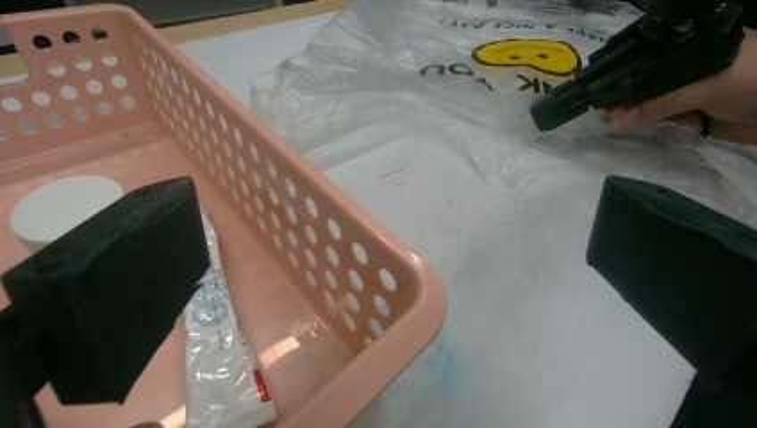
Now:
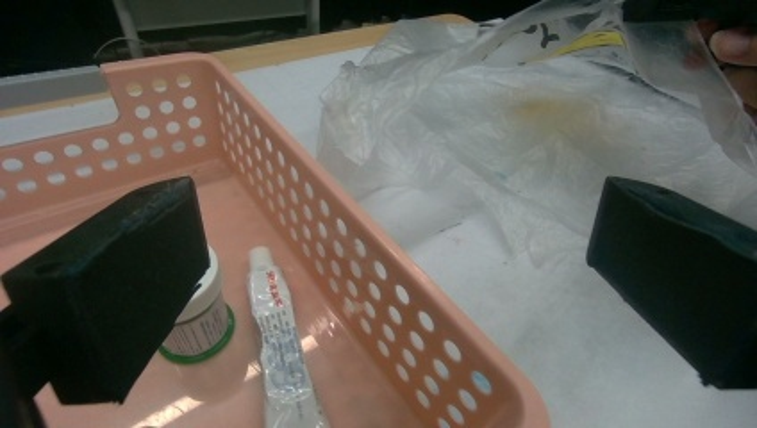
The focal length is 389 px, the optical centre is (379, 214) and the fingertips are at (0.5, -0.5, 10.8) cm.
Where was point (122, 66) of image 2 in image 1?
[24, 17]
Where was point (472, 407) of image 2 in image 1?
[386, 312]
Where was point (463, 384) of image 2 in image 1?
[375, 289]
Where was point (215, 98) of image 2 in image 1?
[137, 54]
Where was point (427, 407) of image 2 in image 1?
[353, 329]
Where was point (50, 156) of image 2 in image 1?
out of view
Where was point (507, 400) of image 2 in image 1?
[407, 288]
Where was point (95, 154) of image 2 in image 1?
[8, 115]
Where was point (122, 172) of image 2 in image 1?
[42, 136]
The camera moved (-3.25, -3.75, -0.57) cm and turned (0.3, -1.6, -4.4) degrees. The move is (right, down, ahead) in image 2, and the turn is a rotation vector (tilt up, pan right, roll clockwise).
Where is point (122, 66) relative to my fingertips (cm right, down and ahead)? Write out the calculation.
Same point in image 1: (24, 17)
Lens distortion: small
Without the rotation = (24, 17) rotated by (-0.3, 1.6, 4.4) degrees = (60, -1)
Disparity in y = -1 - 66 = -67 px
Pixels from centre = -1 - 214 = -215 px
Depth = (focal length × move down - pixels from centre × move ahead) / disparity = (389 × (-3.75) - (-215) × (-0.57)) / (-67) = (-1458.75 - 122.55) / (-67) = -1581.3 / (-67) = 23.6 cm
Right of the camera ≈ -15.8 cm
Down from the camera ≈ -9.1 cm
Offset = (right, down, depth) - fingertips = (-15.8, -9.1, 23.6) - (0.5, -0.5, 10.8) = (-16.3, -8.6, 12.8) cm
Between the fingers? no
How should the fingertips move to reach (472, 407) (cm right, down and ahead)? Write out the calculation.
Same point in image 1: (386, 312)
Lens distortion: small
Without the rotation = (386, 312) rotated by (-0.3, 1.6, 4.4) degrees = (389, 315)
Disparity in y = 315 - 407 = -92 px
Pixels from centre = 315 - 214 = 101 px
Depth = (focal length × move down - pixels from centre × move ahead) / disparity = (389 × (-3.75) - 101 × (-0.57)) / (-92) = (-1458.75 - (-57.57)) / (-92) = -1401.18 / (-92) = 15.2 cm
Right of the camera = (x - centre x) × depth / focal length = (472 - 379) × 15.2 / 389 = 3.6 cm
Down from the camera = (y - centre y) × depth / focal length = (407 - 214) × 15.2 / 389 = 7.5 cm
Offset = (right, down, depth) - fingertips = (3.6, 7.5, 15.2) - (0.5, -0.5, 10.8) = (3.1, 8.0, 4.4) cm
Between the fingers? no
